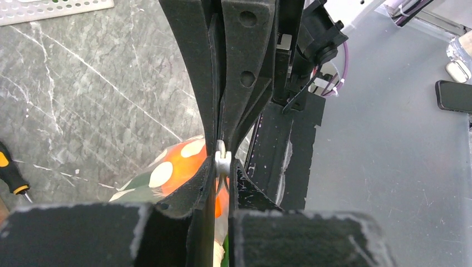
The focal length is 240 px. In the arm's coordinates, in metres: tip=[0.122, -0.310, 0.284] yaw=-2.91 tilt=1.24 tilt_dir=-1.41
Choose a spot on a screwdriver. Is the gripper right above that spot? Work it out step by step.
Screwdriver: at (18, 186)
Spot straight below the gripper: (197, 199)
Gap right in the picture ≈ -0.253 m
Gap up in the picture ≈ 0.007 m
Picture right, in the arm's axes = (cos(yaw), sin(yaw)) = (cos(-2.91), sin(-2.91)) = (-0.973, -0.230)
Picture up, in the arm's axes = (-sin(yaw), cos(yaw)) = (0.230, -0.973)
Move = gap right · picture right + gap up · picture up = -0.253 · (-0.973, -0.230) + 0.007 · (0.230, -0.973) = (0.248, 0.051) m
Goal = tip + move = (0.122, -0.310) + (0.248, 0.051) = (0.370, -0.259) m
Length of the move = √(0.248² + 0.051²) = 0.253 m
Lined up (within 0.02 m)? 0.253 ≥ 0.02, so no
